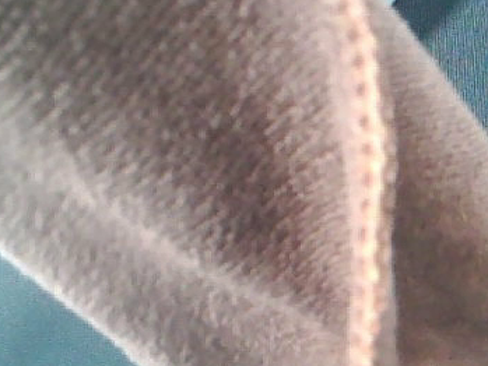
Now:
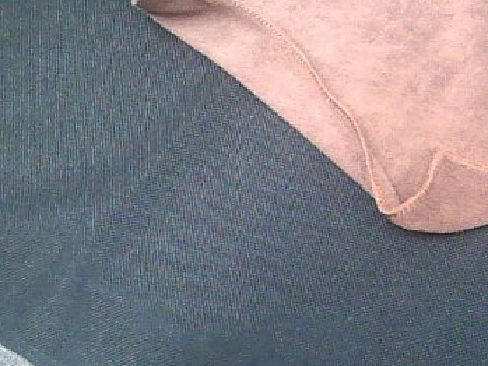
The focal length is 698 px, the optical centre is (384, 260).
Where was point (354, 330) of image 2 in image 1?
out of view
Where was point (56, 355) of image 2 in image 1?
out of view
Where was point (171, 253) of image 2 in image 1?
out of view
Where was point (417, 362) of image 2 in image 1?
out of view
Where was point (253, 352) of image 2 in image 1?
out of view
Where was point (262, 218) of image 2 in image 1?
out of view
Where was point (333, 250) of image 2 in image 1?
out of view
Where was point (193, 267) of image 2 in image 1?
out of view
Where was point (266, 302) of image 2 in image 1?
out of view
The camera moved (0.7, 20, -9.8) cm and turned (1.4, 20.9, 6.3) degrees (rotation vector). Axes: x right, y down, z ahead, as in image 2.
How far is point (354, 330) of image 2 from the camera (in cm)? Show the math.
In image 1: out of view, so can't triangulate
Depth by eye ~ 36.2 cm
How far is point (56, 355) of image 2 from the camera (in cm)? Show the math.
In image 1: out of view, so can't triangulate
Depth by eye ~ 36.5 cm
